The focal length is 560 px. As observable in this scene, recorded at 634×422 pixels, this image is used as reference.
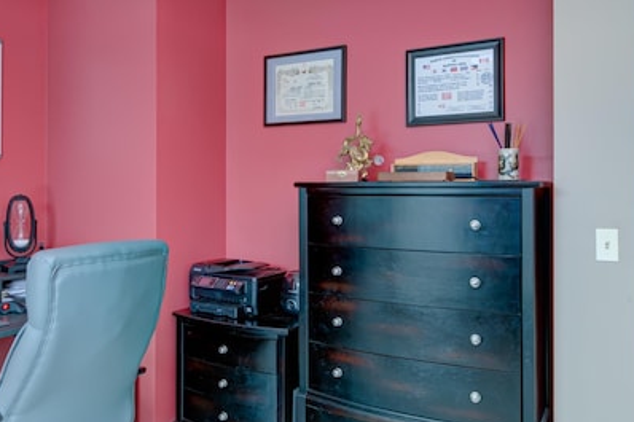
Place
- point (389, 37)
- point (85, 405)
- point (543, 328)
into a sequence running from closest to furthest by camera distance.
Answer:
1. point (85, 405)
2. point (543, 328)
3. point (389, 37)

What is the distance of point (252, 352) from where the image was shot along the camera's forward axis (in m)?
2.64

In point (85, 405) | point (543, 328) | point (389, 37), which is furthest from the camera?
point (389, 37)

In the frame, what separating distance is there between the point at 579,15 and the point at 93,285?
2023mm

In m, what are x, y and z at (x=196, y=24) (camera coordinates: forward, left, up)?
(3.08, 0.69, 1.06)

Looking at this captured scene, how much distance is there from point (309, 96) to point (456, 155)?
0.93 meters

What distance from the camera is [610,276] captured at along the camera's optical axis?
215cm

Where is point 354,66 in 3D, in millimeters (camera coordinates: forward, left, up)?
(2942, -197, 777)

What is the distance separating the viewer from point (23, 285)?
8.74ft

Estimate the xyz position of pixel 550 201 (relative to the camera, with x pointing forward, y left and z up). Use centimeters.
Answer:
(233, -95, 4)

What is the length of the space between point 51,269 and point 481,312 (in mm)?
1503

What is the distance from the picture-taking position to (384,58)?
285 centimetres

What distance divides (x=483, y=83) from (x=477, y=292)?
3.39ft

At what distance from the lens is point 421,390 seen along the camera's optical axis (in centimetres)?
223

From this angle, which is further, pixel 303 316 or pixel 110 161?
pixel 110 161

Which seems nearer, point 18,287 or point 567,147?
point 567,147

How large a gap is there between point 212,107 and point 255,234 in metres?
0.79

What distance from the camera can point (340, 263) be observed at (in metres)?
2.39

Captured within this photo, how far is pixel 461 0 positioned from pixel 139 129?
5.69 feet

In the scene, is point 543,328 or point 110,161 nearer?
point 543,328

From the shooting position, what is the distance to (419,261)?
7.29ft

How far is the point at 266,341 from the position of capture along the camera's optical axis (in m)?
2.61

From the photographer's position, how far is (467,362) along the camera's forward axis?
2153 millimetres
